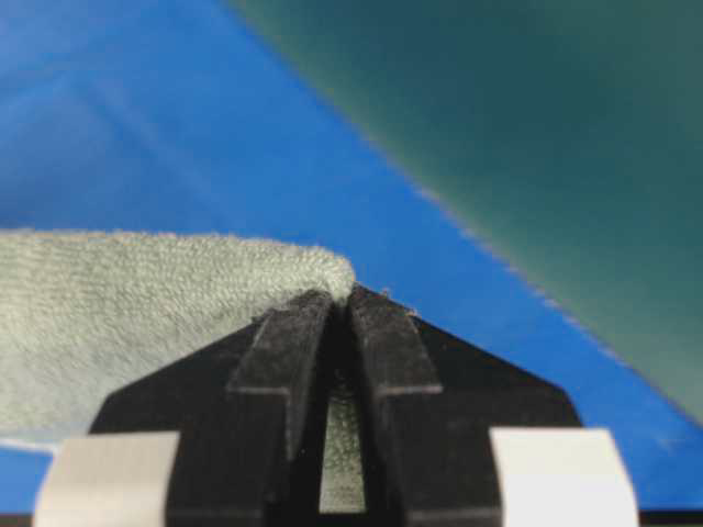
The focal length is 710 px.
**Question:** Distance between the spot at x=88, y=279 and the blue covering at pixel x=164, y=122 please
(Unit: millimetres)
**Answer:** It's about 467 mm.

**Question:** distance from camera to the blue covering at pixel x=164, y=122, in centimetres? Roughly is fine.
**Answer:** Somewhere near 59 cm.

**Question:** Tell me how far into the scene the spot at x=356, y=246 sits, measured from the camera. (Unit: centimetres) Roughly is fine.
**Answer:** Estimated at 55 cm.

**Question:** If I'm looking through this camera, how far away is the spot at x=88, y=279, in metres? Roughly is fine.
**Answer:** 0.15 m or so.

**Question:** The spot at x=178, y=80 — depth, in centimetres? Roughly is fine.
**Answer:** Its depth is about 61 cm.

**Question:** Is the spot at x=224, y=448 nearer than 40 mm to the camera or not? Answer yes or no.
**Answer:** no

